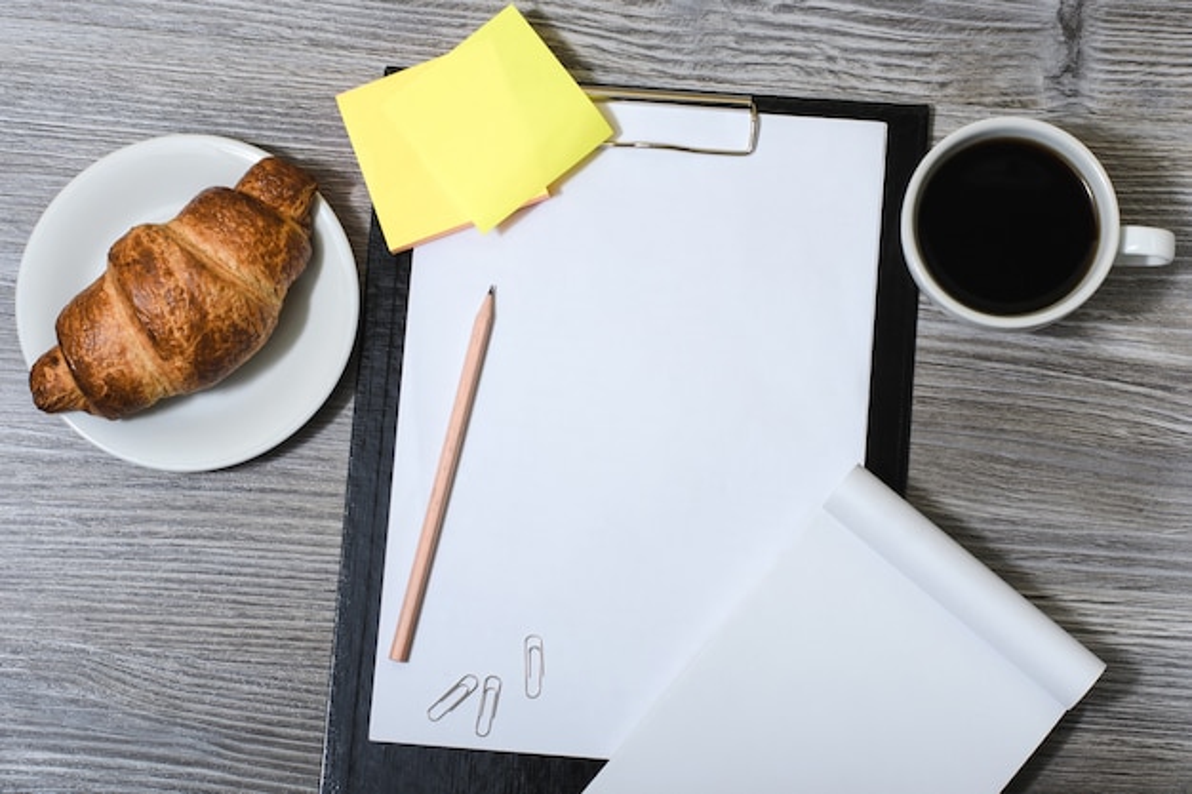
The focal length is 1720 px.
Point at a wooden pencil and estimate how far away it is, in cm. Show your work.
Position in the image: (446, 478)
Edge pixels: (400, 661), (492, 288)
Apparent size = √((492 − 400)² + (661 − 288)²) = 384 px
Physical size ≈ 17.3 cm
Distance from the camera = focal length × physical size ÷ apparent size = 1720 × 17.3 ÷ 384 = 77.5 cm
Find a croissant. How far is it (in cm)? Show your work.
Position in the image: (181, 299)
Edge pixels: (44, 410), (315, 185)
Apparent size = √((315 − 44)² + (410 − 185)²) = 352 px
Physical size ≈ 15.2 cm
Distance from the camera = focal length × physical size ÷ apparent size = 1720 × 15.2 ÷ 352 = 74.3 cm
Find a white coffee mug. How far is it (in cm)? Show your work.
Position in the image: (1015, 244)
Edge pixels: (903, 210), (1173, 246)
Apparent size = √((1173 − 903)² + (246 − 210)²) = 272 px
Physical size ≈ 11.9 cm
Distance from the camera = focal length × physical size ÷ apparent size = 1720 × 11.9 ÷ 272 = 75.2 cm
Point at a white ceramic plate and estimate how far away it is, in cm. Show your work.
Position in the image: (250, 387)
Edge pixels: (71, 181), (299, 425)
Apparent size = √((299 − 71)² + (425 − 181)²) = 334 px
Physical size ≈ 15.0 cm
Distance from the camera = focal length × physical size ÷ apparent size = 1720 × 15.0 ÷ 334 = 77.2 cm
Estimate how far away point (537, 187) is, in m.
0.78
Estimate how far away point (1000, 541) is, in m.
0.78
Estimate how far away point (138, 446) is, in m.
0.76
